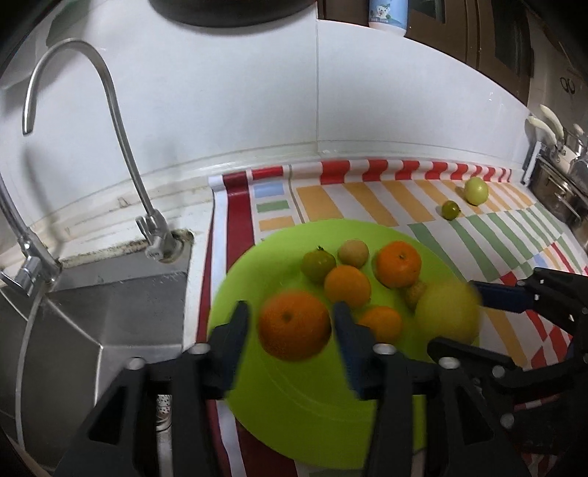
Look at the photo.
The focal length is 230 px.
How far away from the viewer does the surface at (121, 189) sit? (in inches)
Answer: 10.4in.
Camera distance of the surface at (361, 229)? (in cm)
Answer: 22.5cm.
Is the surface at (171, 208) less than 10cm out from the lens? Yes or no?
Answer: No.
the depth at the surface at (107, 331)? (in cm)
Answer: 18.1cm.
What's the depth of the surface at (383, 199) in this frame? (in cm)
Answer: 29.6cm.
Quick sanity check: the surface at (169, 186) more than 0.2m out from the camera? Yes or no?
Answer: Yes.
